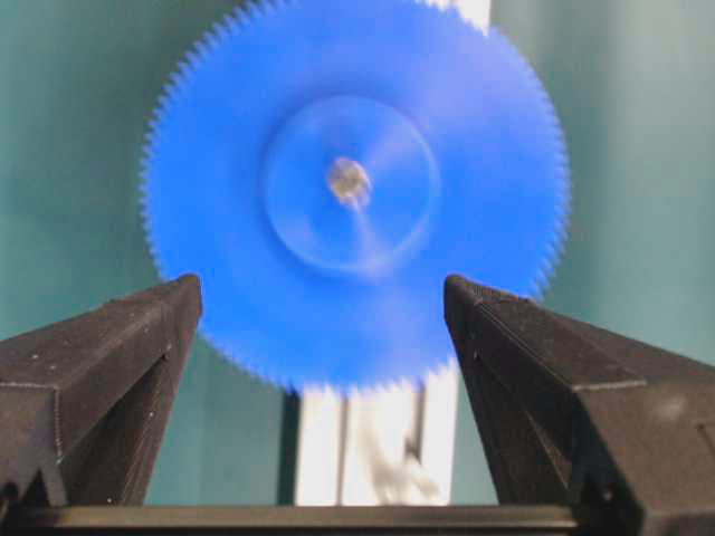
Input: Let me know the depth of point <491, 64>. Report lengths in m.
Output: Estimated at 0.253 m.
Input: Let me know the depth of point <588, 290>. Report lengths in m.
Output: Close to 0.294 m.
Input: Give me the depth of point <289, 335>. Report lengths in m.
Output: Looks like 0.257 m.
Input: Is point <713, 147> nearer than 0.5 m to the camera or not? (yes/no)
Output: yes
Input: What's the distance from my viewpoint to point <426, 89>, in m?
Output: That's 0.252 m.
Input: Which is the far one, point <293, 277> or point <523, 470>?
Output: Looks like point <293, 277>.
